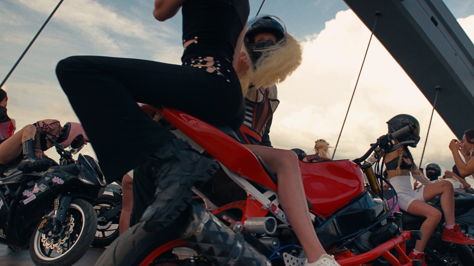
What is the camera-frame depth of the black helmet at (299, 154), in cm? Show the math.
Edges: (293, 148), (303, 160)
Physical size parallel to the image plane ≈ 19.7 cm
Size in the image = √((303 - 293)² + (160 - 148)²) = 16 px
Focal length ≈ 310 px
Depth = focal length × physical size / size in the image = 310 × 19.7 / 16 = 381.7 cm
